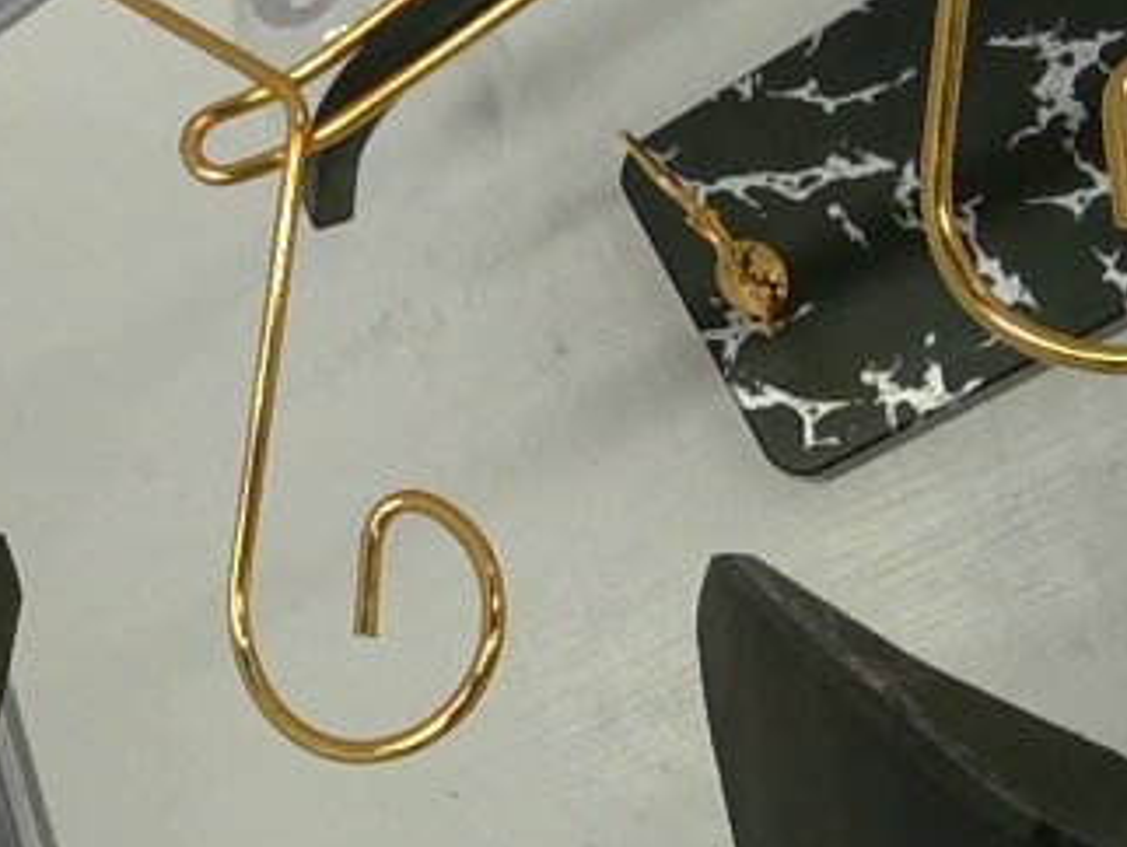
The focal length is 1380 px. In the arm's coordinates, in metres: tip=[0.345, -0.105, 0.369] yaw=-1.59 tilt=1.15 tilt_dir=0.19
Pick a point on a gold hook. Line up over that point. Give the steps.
Gold hook: at (1121, 358)
Going straight down, the gripper lands at: (830, 684)
Gap right in the picture: about 0.082 m
Gap up in the picture: about 0.040 m
Picture right, in the arm's axes = (cos(yaw), sin(yaw)) = (cos(-1.59), sin(-1.59)) = (-0.019, -1.000)
Picture up, in the arm's axes = (-sin(yaw), cos(yaw)) = (1.000, -0.019)
Move = gap right * picture right + gap up * picture up = 0.082 * (-0.019, -1.000) + 0.040 * (1.000, -0.019) = (0.038, -0.083) m
Target = tip + move = (0.345, -0.105) + (0.038, -0.083) = (0.383, -0.188) m
Length of the move = sqrt(0.038^2 + (-0.083)^2) = 0.091 m
Lined up before moving (within 0.02 m)? 0.091 >= 0.02, so no
